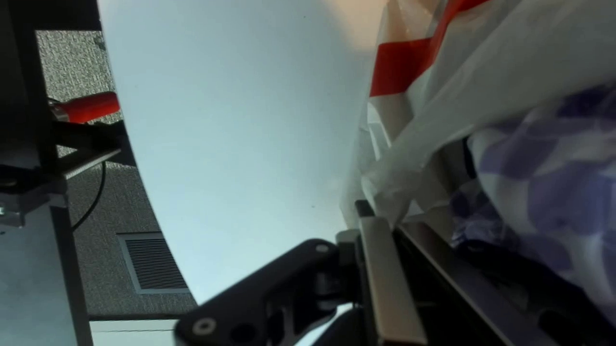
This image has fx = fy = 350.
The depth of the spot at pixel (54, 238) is 232 mm.
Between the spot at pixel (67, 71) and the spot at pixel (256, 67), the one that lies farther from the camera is the spot at pixel (67, 71).
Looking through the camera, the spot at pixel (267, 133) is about 195 mm away.
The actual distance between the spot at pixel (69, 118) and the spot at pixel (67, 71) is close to 821 mm.
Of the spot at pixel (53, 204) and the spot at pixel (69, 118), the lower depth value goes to the spot at pixel (53, 204).
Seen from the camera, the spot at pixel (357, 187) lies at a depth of 203 mm.
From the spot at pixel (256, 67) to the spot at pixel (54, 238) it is 178 mm.
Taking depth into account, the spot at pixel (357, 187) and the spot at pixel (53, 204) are 169 mm apart.
